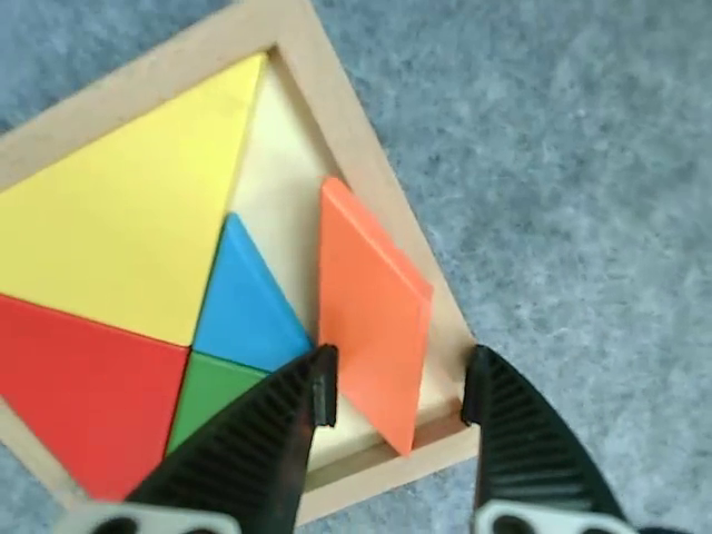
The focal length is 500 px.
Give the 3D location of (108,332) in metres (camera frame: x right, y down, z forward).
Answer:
(-0.061, 0.015, 0.117)

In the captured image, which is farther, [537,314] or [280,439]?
[537,314]

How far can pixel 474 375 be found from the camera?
4.43 inches

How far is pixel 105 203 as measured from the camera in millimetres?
107

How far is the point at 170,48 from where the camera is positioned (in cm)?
9.7

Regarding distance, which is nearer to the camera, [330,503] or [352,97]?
[352,97]

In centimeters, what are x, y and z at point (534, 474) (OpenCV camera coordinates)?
(2.7, 3.4, 8.3)

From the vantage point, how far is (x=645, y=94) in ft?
0.361

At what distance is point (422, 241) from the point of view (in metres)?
0.114

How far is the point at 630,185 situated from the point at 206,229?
9.7 cm

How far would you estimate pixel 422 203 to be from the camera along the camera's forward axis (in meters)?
0.117

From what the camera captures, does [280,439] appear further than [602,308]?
No

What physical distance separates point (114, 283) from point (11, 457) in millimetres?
70

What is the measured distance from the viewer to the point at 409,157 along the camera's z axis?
0.373 feet

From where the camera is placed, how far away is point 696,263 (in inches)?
4.87

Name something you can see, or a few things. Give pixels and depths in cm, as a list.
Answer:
- small blue triangle (250, 307): 11.7 cm
- square wooden tray (353, 128): 10.4 cm
- red triangle (79, 389): 12.2 cm
- yellow triangle (135, 210): 10.7 cm
- orange parallelogram (374, 312): 11.6 cm

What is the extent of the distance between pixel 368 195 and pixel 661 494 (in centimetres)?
12.7
